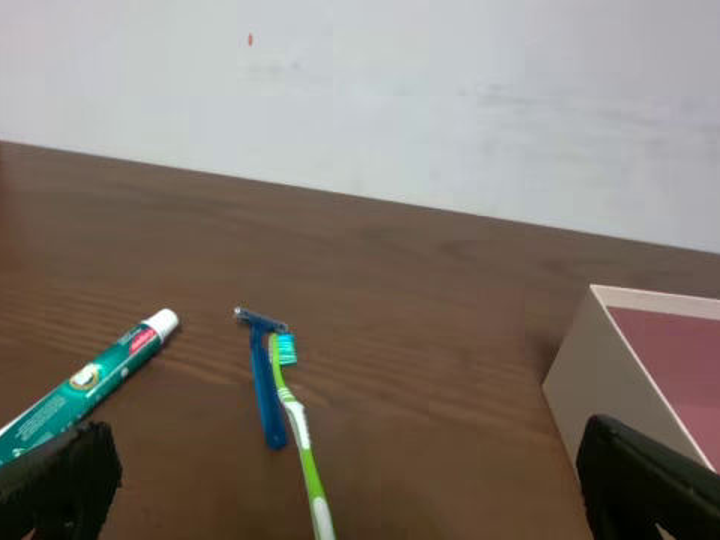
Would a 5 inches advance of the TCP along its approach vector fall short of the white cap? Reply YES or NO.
YES
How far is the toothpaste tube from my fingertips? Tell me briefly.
Distance is 9.7 inches.
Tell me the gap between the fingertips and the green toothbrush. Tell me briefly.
I estimate 10.5 inches.
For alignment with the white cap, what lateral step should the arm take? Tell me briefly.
I'd say 4.8 inches to the left.
